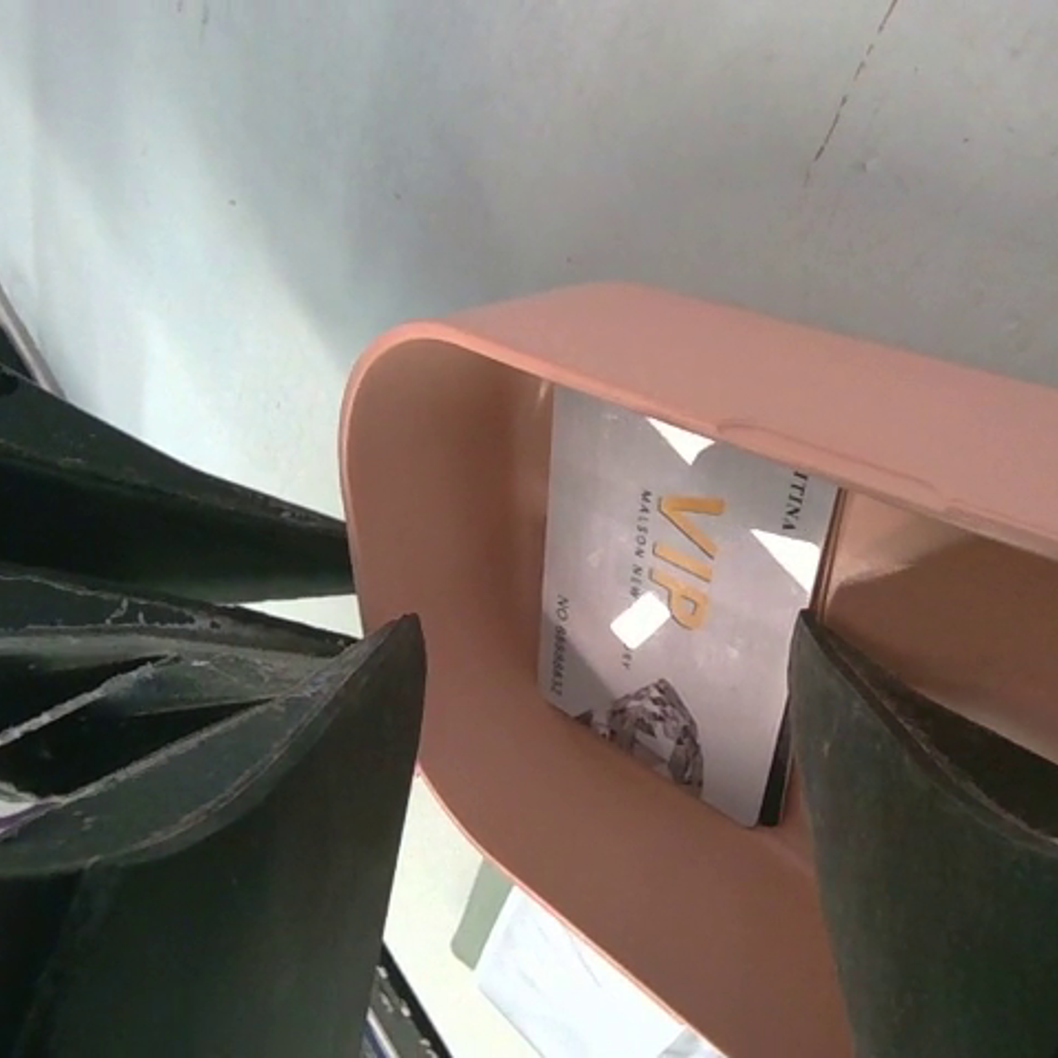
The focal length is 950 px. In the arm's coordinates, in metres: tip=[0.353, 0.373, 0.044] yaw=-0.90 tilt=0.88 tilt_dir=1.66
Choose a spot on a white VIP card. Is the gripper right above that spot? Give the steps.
White VIP card: at (686, 523)
Spot straight below the gripper: (689, 590)
Error right in the image ~ -0.001 m
Error up in the image ~ 0.013 m
Image right, in the arm's axes = (cos(yaw), sin(yaw)) = (cos(-0.90), sin(-0.90)) = (0.622, -0.783)
Image up, in the arm's axes = (-sin(yaw), cos(yaw)) = (0.783, 0.622)
Move = error right * image right + error up * image up = -0.001 * (0.622, -0.783) + 0.013 * (0.783, 0.622) = (0.010, 0.009) m
Target = tip + move = (0.353, 0.373) + (0.010, 0.009) = (0.363, 0.382) m
Distance to move = sqrt(0.010**2 + 0.009**2) = 0.013 m
Lined up (within 0.02 m)? 0.013 < 0.02, so yes
